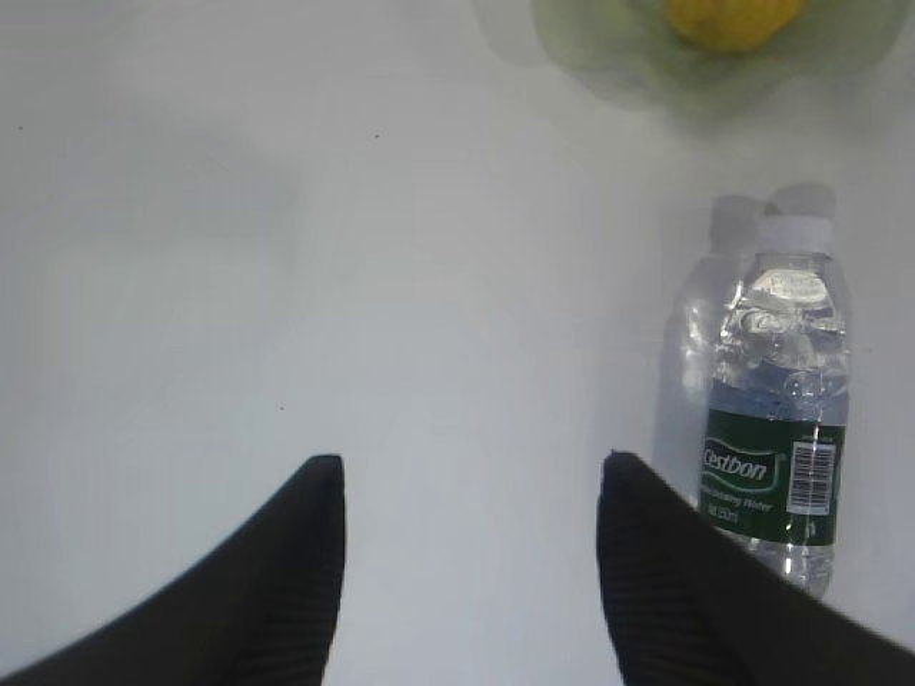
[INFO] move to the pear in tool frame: Right: 12 cm, up: 8 cm, forward: 25 cm.
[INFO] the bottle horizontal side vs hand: Right.
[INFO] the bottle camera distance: 31 cm.
